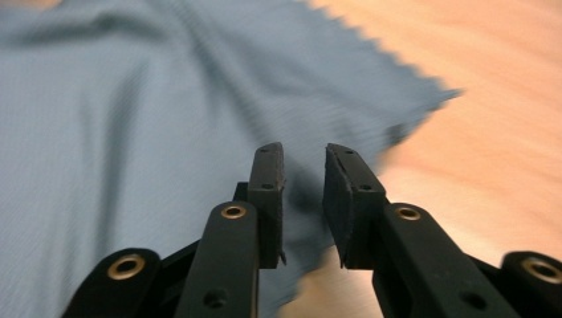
point column 52, row 61 vs point column 350, row 229 nearer camera	point column 350, row 229
point column 286, row 142 range from camera (meters)	0.112
farther one between point column 40, row 138 and point column 438, row 24	point column 438, row 24
point column 56, row 174 observed depth (meters)	0.103
point column 350, row 229–point column 40, row 138 distance (meters)	0.124
